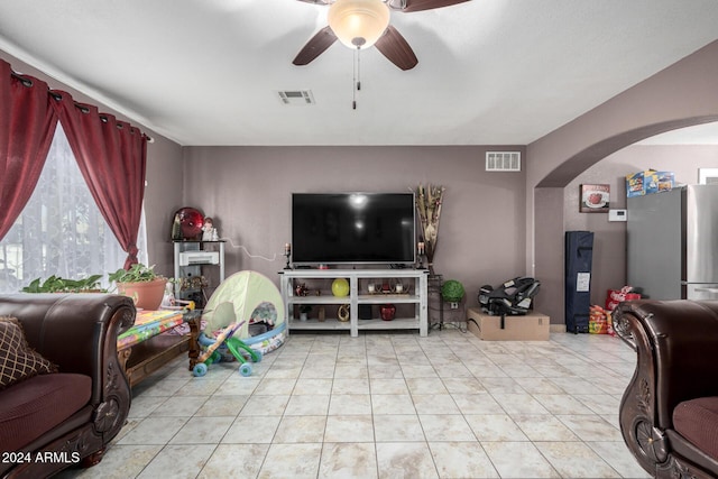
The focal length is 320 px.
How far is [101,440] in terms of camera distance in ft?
5.21

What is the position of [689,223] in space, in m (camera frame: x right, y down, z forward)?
(3.32, -0.16, 3.23)

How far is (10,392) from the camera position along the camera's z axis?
1.33 m

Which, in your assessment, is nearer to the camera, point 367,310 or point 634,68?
point 634,68

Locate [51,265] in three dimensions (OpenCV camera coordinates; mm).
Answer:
(-2318, 194, 2418)

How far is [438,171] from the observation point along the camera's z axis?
14.3ft

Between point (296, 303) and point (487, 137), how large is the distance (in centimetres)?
316

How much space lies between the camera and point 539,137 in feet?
13.0

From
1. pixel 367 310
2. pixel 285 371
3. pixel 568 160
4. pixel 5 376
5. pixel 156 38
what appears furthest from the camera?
pixel 367 310

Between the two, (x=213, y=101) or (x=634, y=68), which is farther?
(x=213, y=101)

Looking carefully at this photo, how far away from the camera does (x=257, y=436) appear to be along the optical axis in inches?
74.7

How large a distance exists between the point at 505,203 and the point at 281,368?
11.4ft

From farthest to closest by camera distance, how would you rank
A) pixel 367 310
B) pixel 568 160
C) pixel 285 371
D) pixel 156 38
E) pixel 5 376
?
1. pixel 367 310
2. pixel 568 160
3. pixel 285 371
4. pixel 156 38
5. pixel 5 376

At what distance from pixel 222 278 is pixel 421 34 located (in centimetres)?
334

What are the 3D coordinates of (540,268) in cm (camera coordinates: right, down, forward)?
(234, 38, 414)

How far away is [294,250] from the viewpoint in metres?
4.14

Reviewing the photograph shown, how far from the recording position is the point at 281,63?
2.29 m

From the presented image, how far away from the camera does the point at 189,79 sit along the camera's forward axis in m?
2.51

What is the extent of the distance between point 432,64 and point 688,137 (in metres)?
3.85

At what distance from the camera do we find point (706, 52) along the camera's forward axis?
201 cm

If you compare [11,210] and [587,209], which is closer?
[11,210]

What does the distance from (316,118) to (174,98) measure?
4.26 ft

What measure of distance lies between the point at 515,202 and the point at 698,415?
11.3 feet
